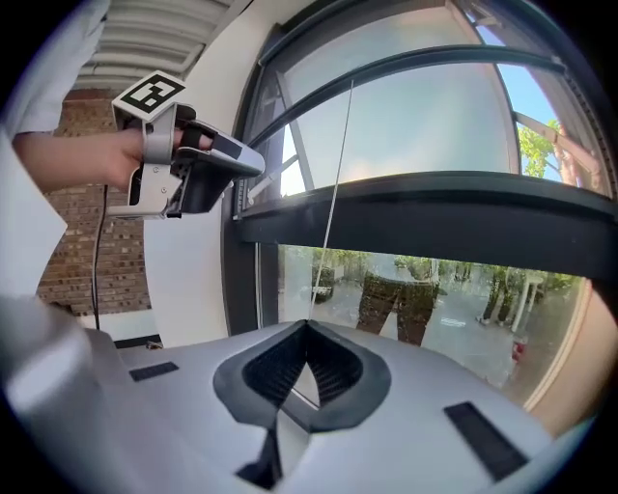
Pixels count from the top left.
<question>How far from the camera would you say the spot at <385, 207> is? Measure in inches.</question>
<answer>6.6 inches</answer>
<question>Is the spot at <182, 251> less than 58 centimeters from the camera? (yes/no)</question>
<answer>Yes</answer>
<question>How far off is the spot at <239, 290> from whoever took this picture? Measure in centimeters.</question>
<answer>49.9 centimeters</answer>
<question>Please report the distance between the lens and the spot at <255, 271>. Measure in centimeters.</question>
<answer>53.0 centimeters</answer>
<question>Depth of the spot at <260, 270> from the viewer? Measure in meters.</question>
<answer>0.533 meters</answer>
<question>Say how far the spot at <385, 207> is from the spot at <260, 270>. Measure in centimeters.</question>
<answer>47.8 centimeters</answer>
